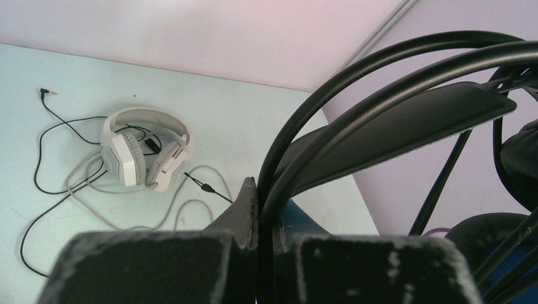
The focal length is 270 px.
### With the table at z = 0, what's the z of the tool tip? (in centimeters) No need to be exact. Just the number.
46

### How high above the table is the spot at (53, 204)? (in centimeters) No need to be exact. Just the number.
0

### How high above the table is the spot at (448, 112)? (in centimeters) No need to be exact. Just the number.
55

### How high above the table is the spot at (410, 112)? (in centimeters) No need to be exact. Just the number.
54

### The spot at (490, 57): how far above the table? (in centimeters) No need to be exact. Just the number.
57

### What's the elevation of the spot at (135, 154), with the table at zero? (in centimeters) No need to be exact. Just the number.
8

